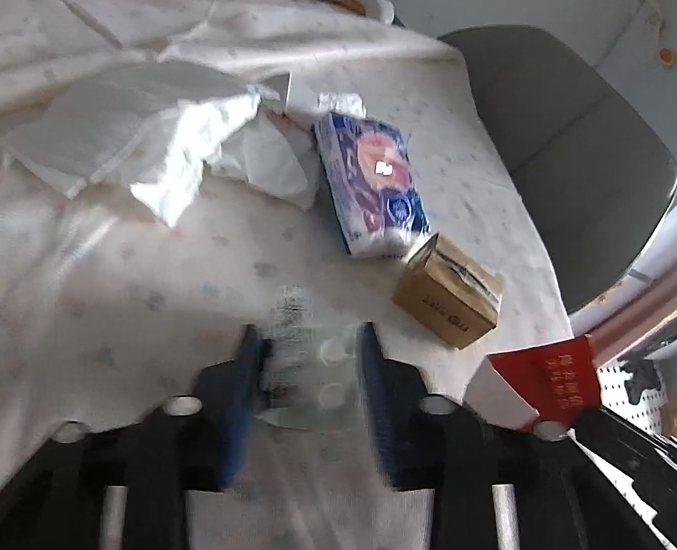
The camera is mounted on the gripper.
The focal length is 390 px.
**please estimate depth for the spot at pixel x=294, y=157
Report lengths in inches.**
7 in

**i need the depth for the spot at pixel x=438, y=354
Report lengths in inches.**
7 in

**Say the depth of the spot at pixel x=278, y=264. Report lengths in inches.**
6 in

**What's the range from the camera to the spot at pixel x=182, y=313? Report lengths in inches.**
5 in

**So how far away from us is the spot at pixel x=149, y=329 in this picture? Report lengths in inches.**
5 in

**How distant is the spot at pixel x=149, y=329 from the spot at pixel x=279, y=415? Report lengths in inches.**
2 in

